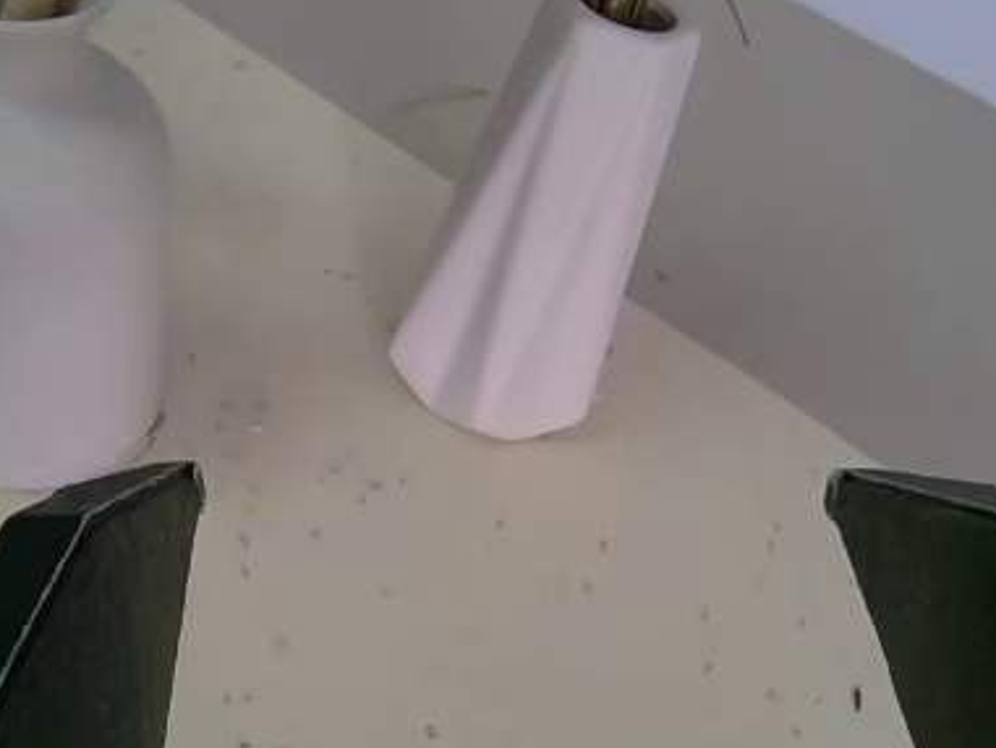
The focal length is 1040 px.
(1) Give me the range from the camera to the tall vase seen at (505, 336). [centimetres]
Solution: Depth: 33.3 cm.
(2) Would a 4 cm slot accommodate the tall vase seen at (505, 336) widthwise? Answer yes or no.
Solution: no
